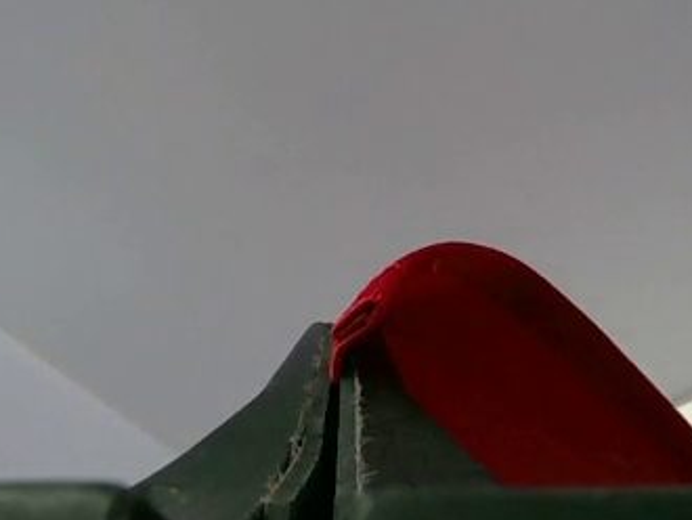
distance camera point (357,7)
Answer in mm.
727 mm
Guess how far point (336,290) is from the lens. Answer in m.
0.929 m
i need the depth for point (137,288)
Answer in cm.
98.6 cm
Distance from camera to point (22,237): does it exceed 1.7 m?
no
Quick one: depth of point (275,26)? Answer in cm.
75.3 cm
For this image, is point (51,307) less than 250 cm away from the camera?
yes
